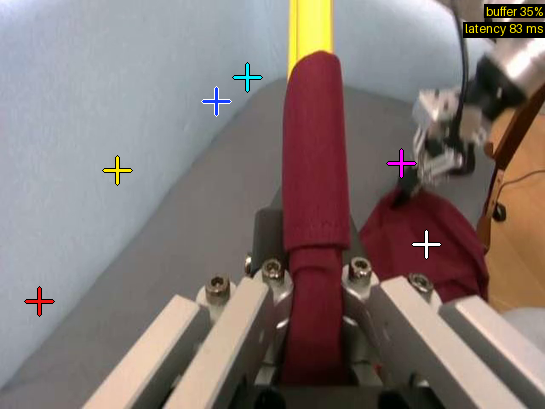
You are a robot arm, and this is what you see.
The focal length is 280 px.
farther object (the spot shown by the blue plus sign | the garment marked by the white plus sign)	The spot shown by the blue plus sign.
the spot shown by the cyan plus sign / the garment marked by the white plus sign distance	54.7 cm.
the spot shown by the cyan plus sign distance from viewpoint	76.7 cm.
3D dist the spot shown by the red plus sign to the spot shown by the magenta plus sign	71.7 cm.
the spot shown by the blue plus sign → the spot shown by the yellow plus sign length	26.9 cm.
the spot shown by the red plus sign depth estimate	49.4 cm.
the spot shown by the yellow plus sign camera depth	54.7 cm.
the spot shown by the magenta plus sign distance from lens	56.2 cm.
